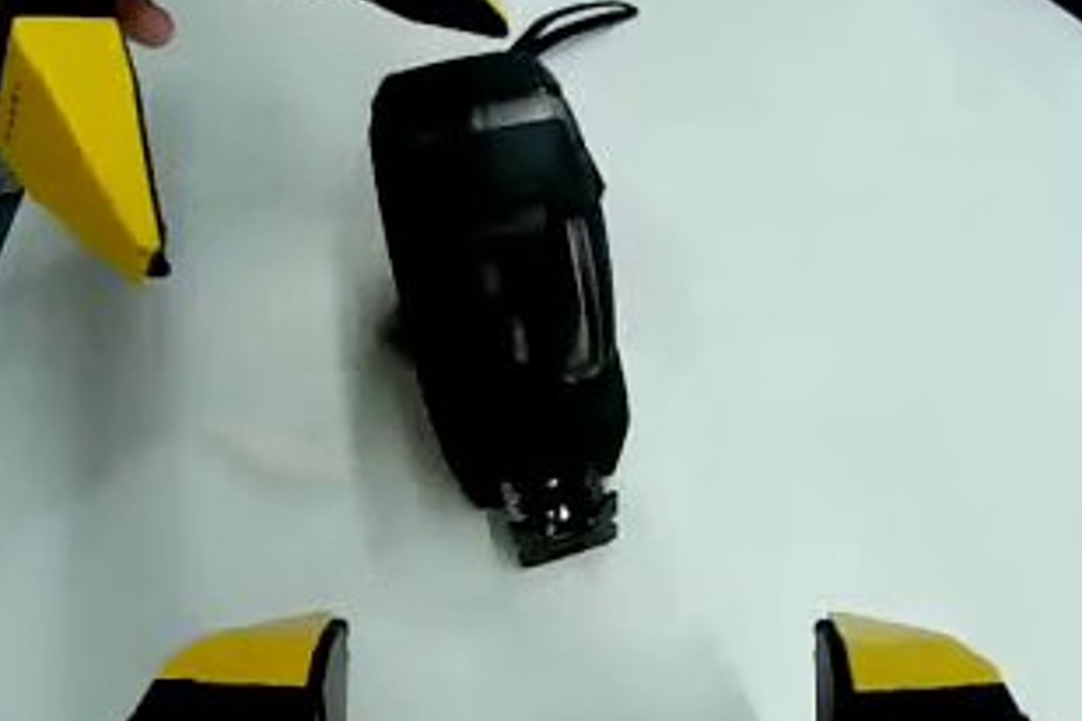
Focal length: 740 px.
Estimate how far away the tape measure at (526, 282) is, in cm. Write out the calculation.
Actual size ≈ 4.6 cm
Opposite edges: (394, 280), (611, 284)
Size in pixels = √((611 − 394)² + (284 − 280)²) = 217 px
Distance = focal length × actual size ÷ size in pixels = 740 × 4.6 ÷ 217 = 15.7 cm
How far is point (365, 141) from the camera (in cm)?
28.4
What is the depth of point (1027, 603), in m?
0.15
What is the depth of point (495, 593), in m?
0.16
